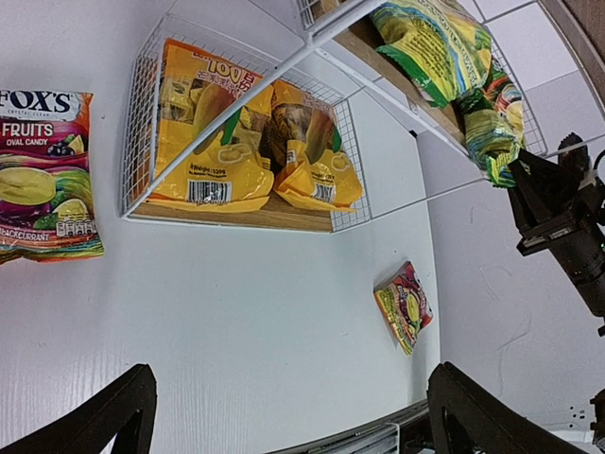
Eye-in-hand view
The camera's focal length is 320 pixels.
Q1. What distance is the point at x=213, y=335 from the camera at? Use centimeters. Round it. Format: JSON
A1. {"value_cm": 31}

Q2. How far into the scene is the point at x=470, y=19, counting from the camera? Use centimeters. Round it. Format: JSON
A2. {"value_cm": 16}

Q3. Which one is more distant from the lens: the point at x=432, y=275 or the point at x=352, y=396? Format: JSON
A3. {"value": "point at x=432, y=275"}

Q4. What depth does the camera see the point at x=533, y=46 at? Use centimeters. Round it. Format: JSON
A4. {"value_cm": 55}

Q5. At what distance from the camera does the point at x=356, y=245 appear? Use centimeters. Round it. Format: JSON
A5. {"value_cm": 53}

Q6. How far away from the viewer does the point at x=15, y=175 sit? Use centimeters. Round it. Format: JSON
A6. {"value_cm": 18}

